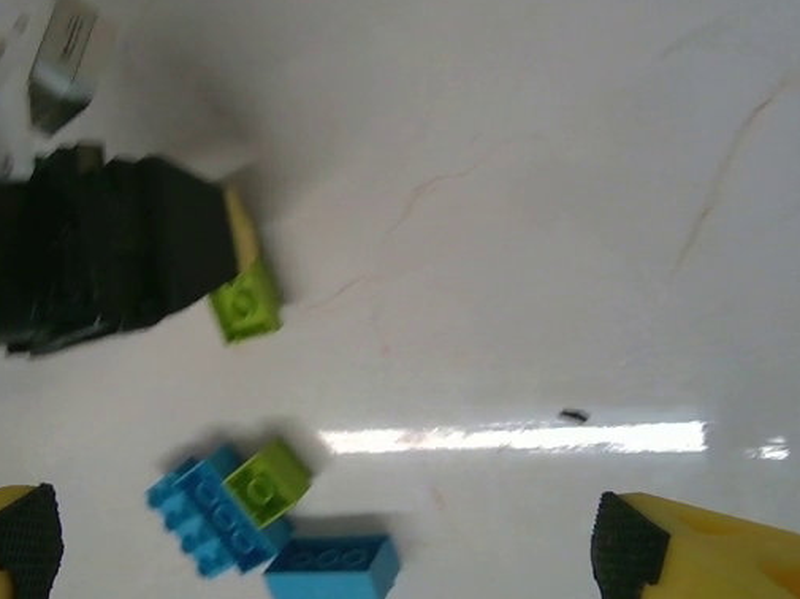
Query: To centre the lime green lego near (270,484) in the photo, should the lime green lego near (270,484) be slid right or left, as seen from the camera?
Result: right
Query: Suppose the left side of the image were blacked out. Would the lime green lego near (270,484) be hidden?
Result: yes
